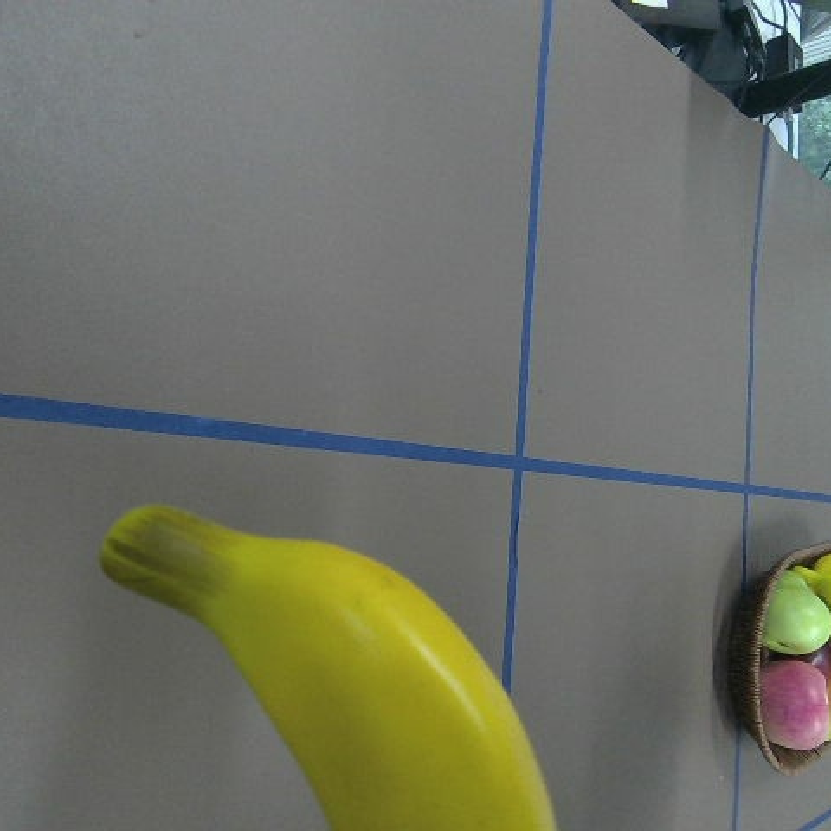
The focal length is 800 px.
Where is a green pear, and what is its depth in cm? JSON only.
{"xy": [797, 618], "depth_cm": 78.1}
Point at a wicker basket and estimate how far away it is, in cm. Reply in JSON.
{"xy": [747, 653], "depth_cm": 78.2}
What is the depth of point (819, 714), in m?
0.768
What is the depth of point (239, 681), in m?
0.424
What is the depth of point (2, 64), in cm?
34.6
